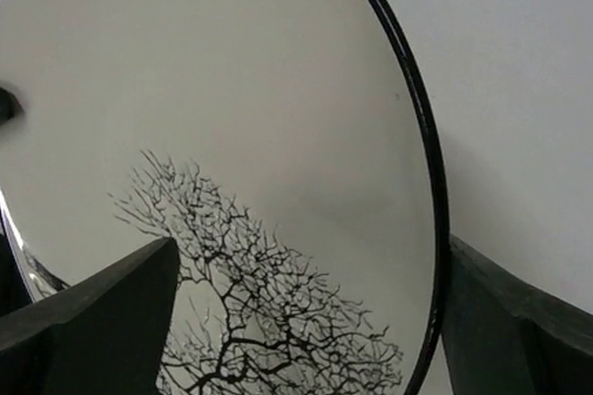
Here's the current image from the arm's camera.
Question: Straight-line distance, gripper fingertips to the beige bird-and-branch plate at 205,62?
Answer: 6.2 centimetres

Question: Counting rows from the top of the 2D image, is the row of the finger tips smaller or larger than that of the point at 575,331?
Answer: smaller

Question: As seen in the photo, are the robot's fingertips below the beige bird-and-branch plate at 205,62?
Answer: yes

